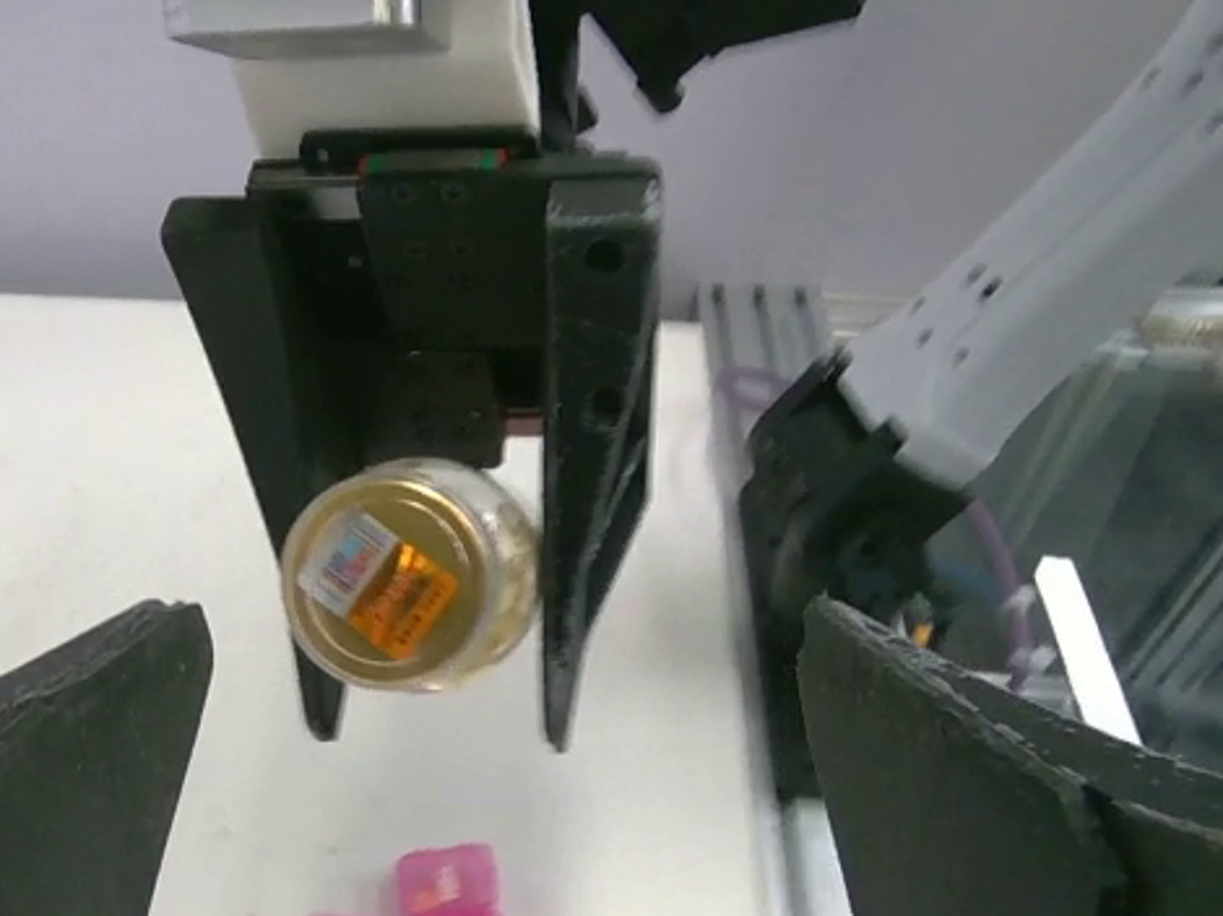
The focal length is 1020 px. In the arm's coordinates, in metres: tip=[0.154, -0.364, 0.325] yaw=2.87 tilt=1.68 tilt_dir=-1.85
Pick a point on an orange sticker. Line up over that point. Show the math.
Orange sticker: at (394, 615)
Where the gripper would land: below the image
Gap right in the image: about -0.019 m
Gap up in the image: about 0.024 m
Image right, in the arm's axes = (cos(yaw), sin(yaw)) = (cos(2.87), sin(2.87)) = (-0.963, 0.268)
Image up, in the arm's axes = (-sin(yaw), cos(yaw)) = (-0.268, -0.963)
Move = gap right * image right + gap up * image up = -0.019 * (-0.963, 0.268) + 0.024 * (-0.268, -0.963) = (0.012, -0.028) m
New position = tip + move = (0.154, -0.364) + (0.012, -0.028) = (0.166, -0.392) m
Distance to move = sqrt(0.012^2 + (-0.028)^2) = 0.030 m
Lined up before the move (within 0.02 m)? 0.030 >= 0.02, so no
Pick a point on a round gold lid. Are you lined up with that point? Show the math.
Round gold lid: at (381, 558)
Where the gripper would land: below the image
Gap right in the image: about -0.021 m
Gap up in the image: about 0.031 m
Image right, in the arm's axes = (cos(yaw), sin(yaw)) = (cos(2.87), sin(2.87)) = (-0.963, 0.268)
Image up, in the arm's axes = (-sin(yaw), cos(yaw)) = (-0.268, -0.963)
Move = gap right * image right + gap up * image up = -0.021 * (-0.963, 0.268) + 0.031 * (-0.268, -0.963) = (0.012, -0.035) m
New position = tip + move = (0.154, -0.364) + (0.012, -0.035) = (0.166, -0.399) m
Distance to move = sqrt(0.012^2 + (-0.035)^2) = 0.037 m
Lined up (within 0.02 m)? 0.037 >= 0.02, so no
